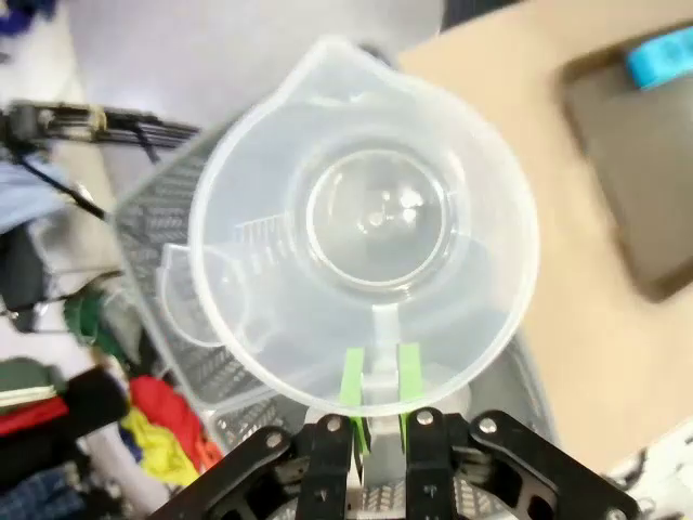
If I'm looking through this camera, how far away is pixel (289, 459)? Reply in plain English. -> Around 9.7 centimetres.
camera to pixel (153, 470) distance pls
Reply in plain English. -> 133.9 centimetres, roughly.
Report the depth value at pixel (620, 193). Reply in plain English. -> Depth: 35.9 centimetres.
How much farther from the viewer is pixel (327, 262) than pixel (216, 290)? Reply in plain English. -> About 8.9 centimetres.
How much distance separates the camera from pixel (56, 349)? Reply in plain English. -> Maybe 161.7 centimetres.
